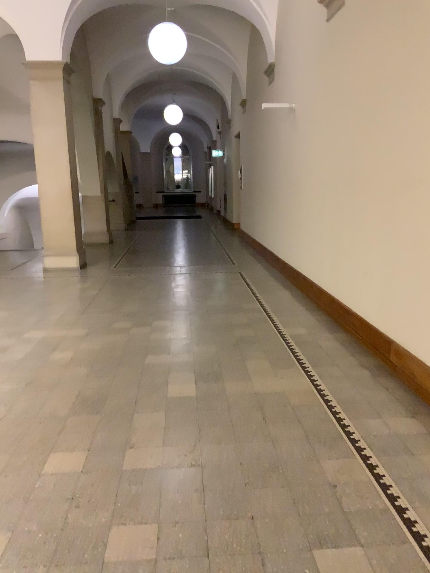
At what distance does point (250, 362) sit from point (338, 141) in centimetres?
244

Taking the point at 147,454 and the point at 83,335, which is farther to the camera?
the point at 83,335

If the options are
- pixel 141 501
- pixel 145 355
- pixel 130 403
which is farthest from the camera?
pixel 145 355

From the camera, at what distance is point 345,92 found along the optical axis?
4.49 metres

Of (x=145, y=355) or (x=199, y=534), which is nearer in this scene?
(x=199, y=534)

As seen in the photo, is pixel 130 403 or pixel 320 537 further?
pixel 130 403

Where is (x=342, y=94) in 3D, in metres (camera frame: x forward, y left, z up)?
(4.55, -1.23, 1.78)

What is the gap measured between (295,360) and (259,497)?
1.71m

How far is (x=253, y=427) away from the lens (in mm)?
2781

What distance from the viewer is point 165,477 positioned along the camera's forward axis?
7.63 ft

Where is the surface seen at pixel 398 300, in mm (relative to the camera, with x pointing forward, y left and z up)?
(3455, -1334, -143)

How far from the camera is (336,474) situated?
2324mm

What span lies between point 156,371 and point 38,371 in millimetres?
894

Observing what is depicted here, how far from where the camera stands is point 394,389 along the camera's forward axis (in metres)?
3.20

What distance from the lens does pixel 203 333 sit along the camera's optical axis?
4469mm

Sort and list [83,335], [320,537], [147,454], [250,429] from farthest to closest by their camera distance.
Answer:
[83,335]
[250,429]
[147,454]
[320,537]

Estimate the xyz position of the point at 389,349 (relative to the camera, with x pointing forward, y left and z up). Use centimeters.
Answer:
(350, -129, -51)

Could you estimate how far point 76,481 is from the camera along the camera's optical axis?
2291 mm

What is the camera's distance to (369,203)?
13.0ft

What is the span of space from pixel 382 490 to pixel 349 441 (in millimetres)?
425

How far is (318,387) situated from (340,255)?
184 centimetres

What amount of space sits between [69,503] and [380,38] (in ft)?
12.4

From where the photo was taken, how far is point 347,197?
4.50 m
